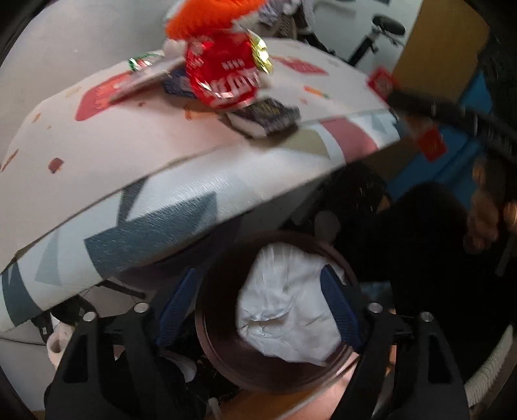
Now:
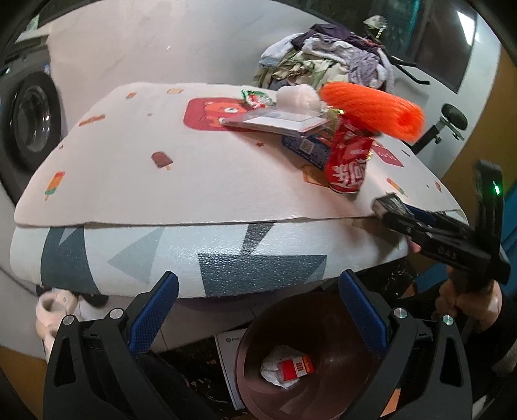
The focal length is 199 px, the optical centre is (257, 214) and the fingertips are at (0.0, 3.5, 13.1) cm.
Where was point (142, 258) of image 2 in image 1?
[51, 265]
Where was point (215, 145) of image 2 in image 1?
[100, 126]
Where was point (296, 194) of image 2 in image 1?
[173, 137]
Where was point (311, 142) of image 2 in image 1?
[186, 78]
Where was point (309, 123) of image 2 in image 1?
[176, 60]
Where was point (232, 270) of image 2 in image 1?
[114, 244]
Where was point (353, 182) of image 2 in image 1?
[238, 94]
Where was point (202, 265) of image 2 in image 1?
[89, 250]
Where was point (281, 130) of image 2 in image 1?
[149, 80]
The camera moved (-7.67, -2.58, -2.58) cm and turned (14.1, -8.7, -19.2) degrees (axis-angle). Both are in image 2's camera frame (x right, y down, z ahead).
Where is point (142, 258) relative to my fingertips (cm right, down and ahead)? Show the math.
In image 1: (51, 265)
Lens distortion: too large to triangulate
Depth ≈ 14.3 cm
Right of the camera ≈ -9.6 cm
Down from the camera ≈ 3.7 cm
Offset = (right, down, depth) - fingertips = (-9.6, 3.7, 14.3) - (0.0, 3.5, 13.1) = (-9.6, 0.2, 1.2) cm
If I closed now, would that point be between the fingertips? no
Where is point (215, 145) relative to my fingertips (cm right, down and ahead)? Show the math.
In image 1: (100, 126)
Lens distortion: too large to triangulate
Depth ≈ 25.8 cm
Right of the camera ≈ -5.7 cm
Down from the camera ≈ -9.5 cm
Offset = (right, down, depth) - fingertips = (-5.7, -9.5, 25.8) - (0.0, 3.5, 13.1) = (-5.7, -13.0, 12.7) cm
If I closed now, would that point be between the fingertips? no
